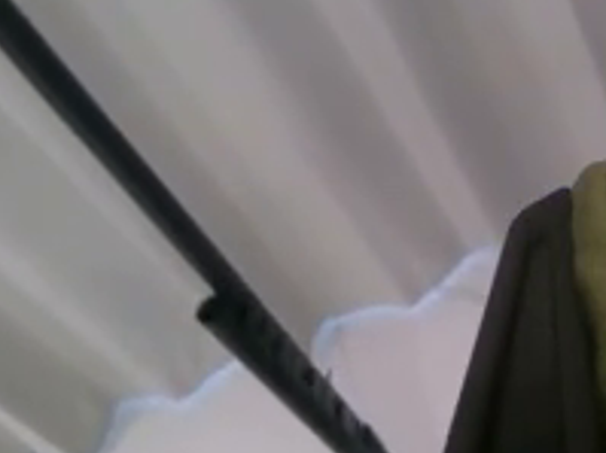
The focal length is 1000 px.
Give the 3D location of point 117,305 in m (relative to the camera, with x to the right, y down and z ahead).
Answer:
(-0.269, 0.123, 1.584)

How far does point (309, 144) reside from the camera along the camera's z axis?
4.624ft

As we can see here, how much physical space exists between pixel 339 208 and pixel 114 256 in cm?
33.5

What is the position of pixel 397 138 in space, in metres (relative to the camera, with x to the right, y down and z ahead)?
(0.144, -0.127, 1.427)

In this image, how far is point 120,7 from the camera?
1262 mm

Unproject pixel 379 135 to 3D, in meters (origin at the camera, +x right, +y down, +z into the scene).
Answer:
(0.118, -0.131, 1.426)

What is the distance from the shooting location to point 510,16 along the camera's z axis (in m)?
1.303

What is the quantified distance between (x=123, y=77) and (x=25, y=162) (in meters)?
0.176

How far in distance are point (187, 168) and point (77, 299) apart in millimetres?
288

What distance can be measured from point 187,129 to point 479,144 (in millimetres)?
410

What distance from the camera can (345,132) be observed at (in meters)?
1.409

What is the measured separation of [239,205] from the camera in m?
1.490

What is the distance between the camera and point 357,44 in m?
1.303

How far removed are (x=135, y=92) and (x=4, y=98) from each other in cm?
15.7

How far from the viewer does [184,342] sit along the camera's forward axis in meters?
1.653

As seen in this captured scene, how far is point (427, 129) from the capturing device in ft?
4.538

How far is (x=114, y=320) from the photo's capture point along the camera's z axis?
5.263 ft

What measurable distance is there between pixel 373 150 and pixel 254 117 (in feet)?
0.591
